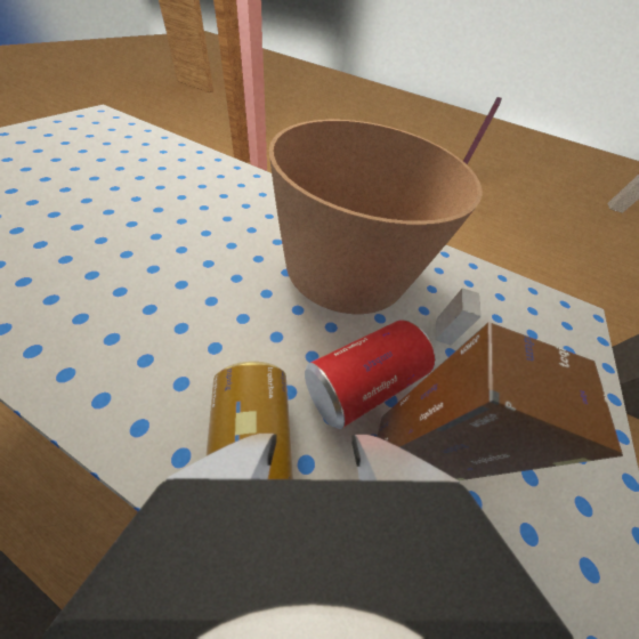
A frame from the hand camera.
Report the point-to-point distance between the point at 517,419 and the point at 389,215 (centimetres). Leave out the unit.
37.1
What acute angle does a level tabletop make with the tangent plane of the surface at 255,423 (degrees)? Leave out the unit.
11
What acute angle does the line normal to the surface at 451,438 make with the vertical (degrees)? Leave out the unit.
90
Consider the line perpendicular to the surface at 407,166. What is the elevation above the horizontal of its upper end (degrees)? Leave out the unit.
7
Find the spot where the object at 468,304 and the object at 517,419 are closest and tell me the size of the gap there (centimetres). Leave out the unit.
12.5
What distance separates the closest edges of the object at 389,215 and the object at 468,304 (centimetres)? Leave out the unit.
4.7
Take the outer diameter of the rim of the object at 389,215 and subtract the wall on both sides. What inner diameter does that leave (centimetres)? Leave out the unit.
22.0
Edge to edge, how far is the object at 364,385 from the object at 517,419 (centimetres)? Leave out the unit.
0.8
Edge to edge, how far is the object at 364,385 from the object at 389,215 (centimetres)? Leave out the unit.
3.8
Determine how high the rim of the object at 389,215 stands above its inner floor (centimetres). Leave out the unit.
14.9
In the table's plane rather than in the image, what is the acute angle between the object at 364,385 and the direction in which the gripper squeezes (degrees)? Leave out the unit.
31
